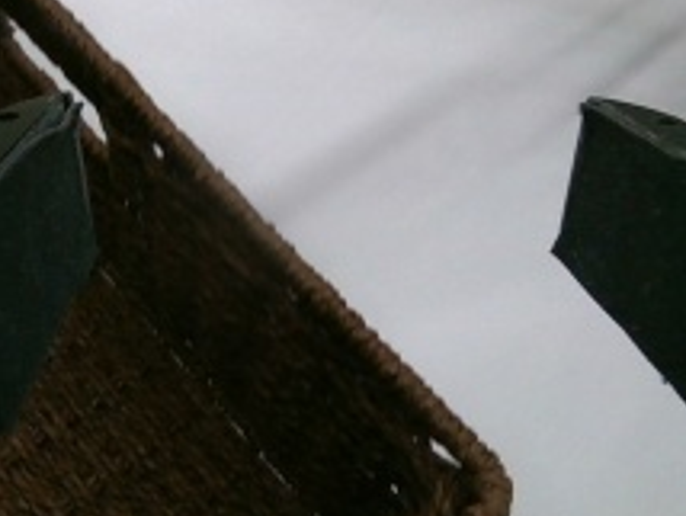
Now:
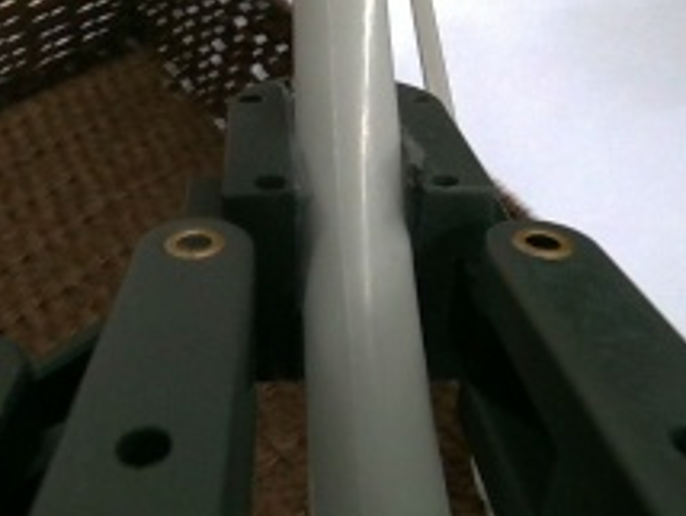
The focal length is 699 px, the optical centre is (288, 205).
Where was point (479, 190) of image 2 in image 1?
on the gripper
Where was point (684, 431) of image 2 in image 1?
on the gripper
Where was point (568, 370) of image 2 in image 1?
on the gripper
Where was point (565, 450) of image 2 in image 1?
on the gripper
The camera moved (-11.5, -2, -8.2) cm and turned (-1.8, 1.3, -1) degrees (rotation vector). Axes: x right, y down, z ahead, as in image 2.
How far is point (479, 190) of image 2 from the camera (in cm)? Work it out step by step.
Same point in image 1: it moves with the camera, so can't triangulate
Depth by eye ≈ 9.2 cm
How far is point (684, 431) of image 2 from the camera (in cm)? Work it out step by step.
Same point in image 1: it moves with the camera, so can't triangulate
Depth by eye ≈ 5.6 cm
